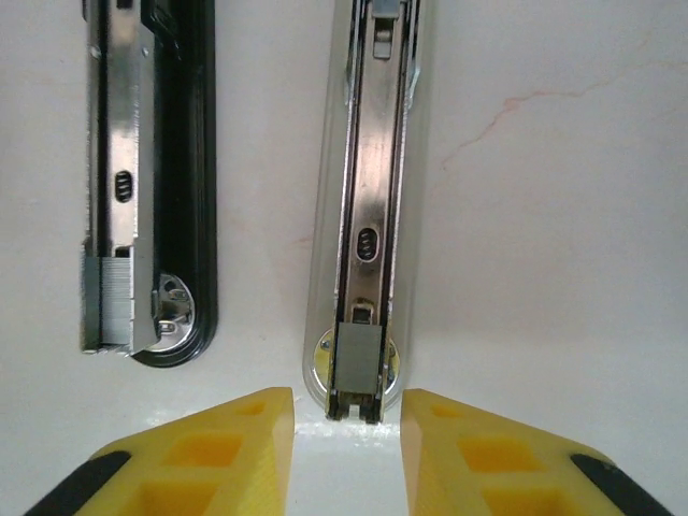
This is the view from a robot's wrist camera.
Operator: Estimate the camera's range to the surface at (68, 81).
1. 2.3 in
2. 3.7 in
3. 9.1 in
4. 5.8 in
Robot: 4
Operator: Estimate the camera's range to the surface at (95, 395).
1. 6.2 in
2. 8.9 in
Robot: 1
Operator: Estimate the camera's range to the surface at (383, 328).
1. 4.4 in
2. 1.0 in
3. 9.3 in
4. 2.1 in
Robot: 1
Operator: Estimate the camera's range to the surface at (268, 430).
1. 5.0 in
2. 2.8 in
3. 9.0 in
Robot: 2
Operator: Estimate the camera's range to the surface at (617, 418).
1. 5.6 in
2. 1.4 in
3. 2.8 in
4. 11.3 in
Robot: 1
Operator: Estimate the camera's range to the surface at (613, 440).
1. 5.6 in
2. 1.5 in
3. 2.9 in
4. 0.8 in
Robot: 1
